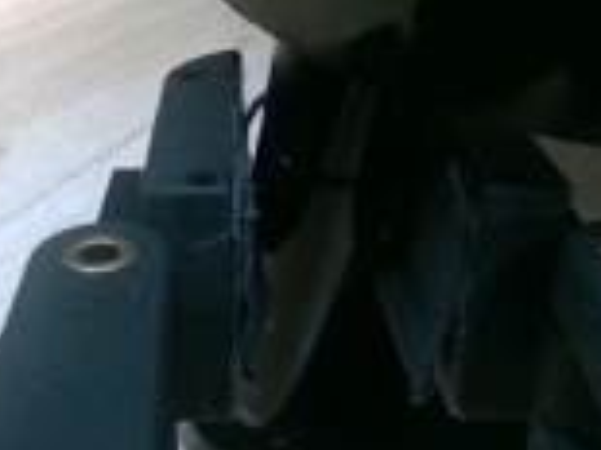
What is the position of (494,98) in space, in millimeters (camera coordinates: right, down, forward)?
(17, -11, 74)

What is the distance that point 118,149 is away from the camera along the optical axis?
7.04 inches

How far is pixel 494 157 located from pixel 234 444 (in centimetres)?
6.9

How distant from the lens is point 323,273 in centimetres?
10.3

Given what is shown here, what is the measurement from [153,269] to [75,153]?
11.0cm

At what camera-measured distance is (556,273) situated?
82 mm

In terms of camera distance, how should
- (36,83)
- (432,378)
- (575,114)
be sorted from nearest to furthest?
1. (575,114)
2. (432,378)
3. (36,83)

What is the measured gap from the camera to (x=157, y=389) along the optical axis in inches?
2.43

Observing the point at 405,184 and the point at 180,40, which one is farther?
the point at 180,40

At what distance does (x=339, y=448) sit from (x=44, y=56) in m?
0.115

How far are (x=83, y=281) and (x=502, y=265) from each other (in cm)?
4.0

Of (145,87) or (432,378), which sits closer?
(432,378)

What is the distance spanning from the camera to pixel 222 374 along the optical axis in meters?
0.085

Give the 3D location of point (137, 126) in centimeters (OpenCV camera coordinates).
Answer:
(-3.6, -2.2, 18.4)

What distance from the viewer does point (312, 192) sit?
0.322 feet

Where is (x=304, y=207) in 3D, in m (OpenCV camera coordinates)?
(0.000, -0.002, 0.099)

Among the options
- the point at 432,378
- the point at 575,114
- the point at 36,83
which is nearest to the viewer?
the point at 575,114

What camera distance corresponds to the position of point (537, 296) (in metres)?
0.086

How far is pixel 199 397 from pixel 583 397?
0.120ft

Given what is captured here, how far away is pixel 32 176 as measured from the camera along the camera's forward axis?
0.563ft

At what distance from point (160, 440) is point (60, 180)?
4.84 inches

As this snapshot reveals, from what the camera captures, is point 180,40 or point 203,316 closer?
point 203,316

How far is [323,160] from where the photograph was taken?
96 mm
